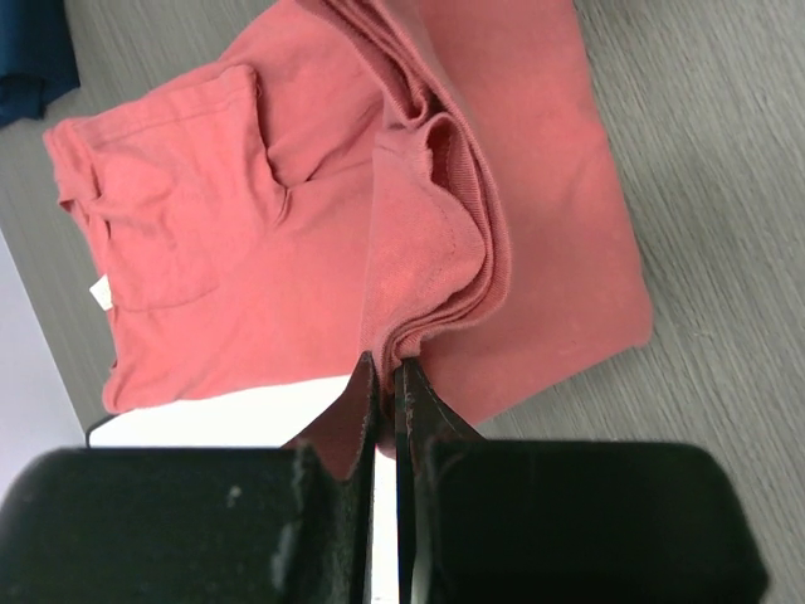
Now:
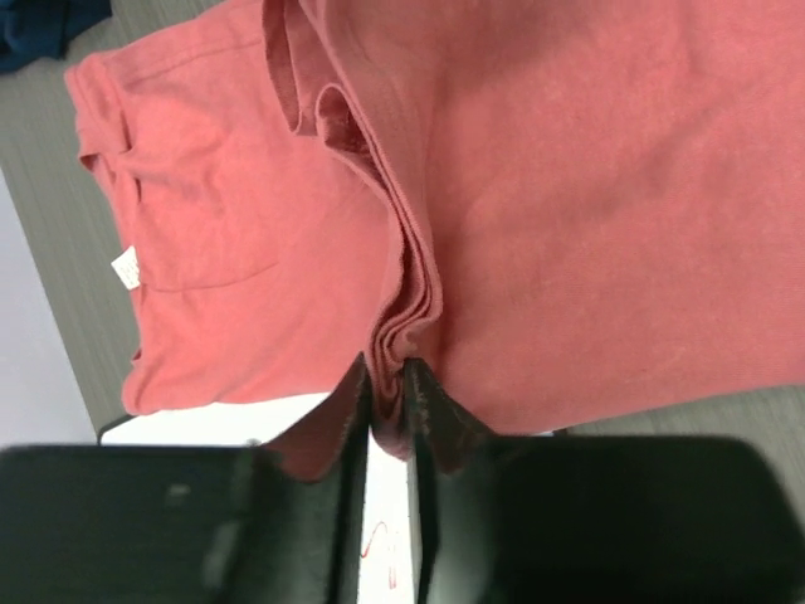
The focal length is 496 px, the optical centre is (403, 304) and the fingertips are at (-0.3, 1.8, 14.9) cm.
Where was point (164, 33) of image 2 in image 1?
[120, 109]
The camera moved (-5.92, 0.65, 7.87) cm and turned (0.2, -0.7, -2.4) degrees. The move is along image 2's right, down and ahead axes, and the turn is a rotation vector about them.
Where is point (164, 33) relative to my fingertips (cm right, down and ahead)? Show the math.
Same point in image 1: (120, 109)
Lens distortion: small
Without the rotation = (120, 109) rotated by (-0.2, 0.7, 2.4) degrees = (137, 101)
Shift in y = 101 - 33 = 68 px
Pixels from centre = 101 - 304 = -203 px
Depth = (focal length · move down - pixels from centre · move ahead) / shift = (496 · 0.65 - (-203) · 7.87) / 68 = (322.4 - (-1597.61)) / 68 = 1920.01 / 68 = 28.2 cm
Right of the camera ≈ -13.8 cm
Down from the camera ≈ -15.7 cm
Offset = (right, down, depth) - fingertips = (-13.8, -15.7, 28.2) - (-0.3, 1.8, 14.9) = (-13.5, -17.5, 13.3) cm
Would the fingertips close on that exact spot? no
